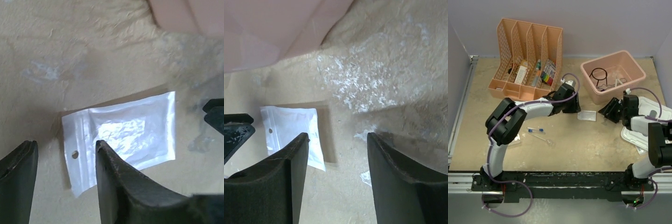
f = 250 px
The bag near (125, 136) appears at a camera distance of 19.5 cm.
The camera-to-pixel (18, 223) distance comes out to 9.3 cm.
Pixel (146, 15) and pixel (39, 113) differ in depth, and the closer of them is pixel (39, 113).
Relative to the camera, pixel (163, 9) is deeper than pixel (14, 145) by 2.4 cm.
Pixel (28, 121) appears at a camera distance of 14.9 cm.
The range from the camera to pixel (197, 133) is 24.9 cm.
